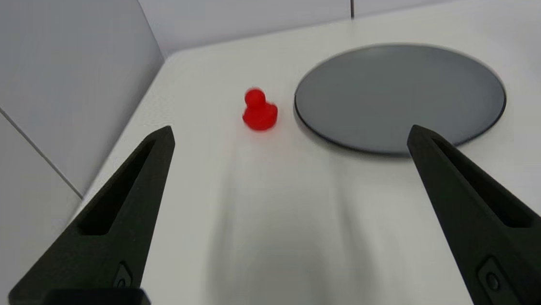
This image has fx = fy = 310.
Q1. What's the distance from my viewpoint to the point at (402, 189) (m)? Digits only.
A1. 0.282

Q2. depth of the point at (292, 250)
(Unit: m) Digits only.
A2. 0.260

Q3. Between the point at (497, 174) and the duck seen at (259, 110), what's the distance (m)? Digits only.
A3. 0.250

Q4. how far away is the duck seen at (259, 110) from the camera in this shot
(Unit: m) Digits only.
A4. 0.379

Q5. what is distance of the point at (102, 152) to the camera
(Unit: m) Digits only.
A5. 0.421

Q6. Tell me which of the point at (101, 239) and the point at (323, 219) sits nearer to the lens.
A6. point at (101, 239)

